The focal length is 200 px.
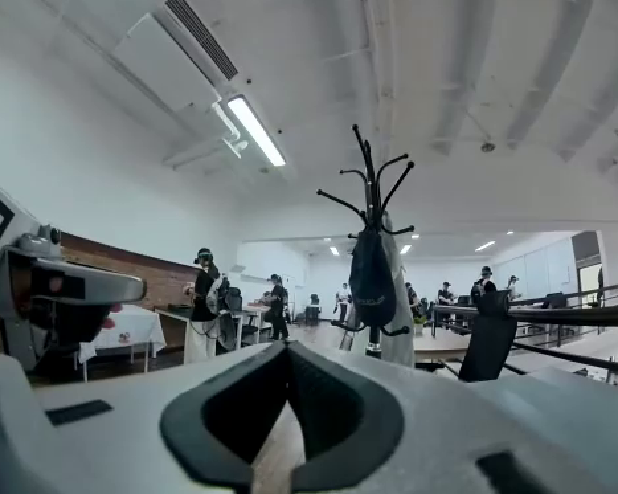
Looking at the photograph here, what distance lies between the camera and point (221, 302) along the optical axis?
83.51 inches

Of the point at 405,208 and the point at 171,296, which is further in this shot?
the point at 405,208

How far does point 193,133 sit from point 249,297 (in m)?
3.44

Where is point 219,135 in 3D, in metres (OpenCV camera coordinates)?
(-1.008, -1.286, 1.966)

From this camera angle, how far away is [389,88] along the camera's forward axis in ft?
6.25

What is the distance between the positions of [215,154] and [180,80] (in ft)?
3.63

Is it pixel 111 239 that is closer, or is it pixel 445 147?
pixel 111 239

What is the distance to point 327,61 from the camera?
66.16 inches

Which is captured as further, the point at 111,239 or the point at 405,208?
the point at 405,208

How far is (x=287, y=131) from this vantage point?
8.872 ft

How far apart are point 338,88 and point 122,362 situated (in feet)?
14.00

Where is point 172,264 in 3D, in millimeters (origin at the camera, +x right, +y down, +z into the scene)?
(-2051, 268, 2603)

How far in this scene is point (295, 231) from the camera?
3.65 metres

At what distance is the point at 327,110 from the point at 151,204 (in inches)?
106.94

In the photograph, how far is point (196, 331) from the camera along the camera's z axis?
78.13 inches

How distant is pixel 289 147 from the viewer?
119.67 inches

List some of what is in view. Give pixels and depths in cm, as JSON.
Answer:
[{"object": "bag", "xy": [371, 278], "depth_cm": 56.4}]

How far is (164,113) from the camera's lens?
185.1 centimetres
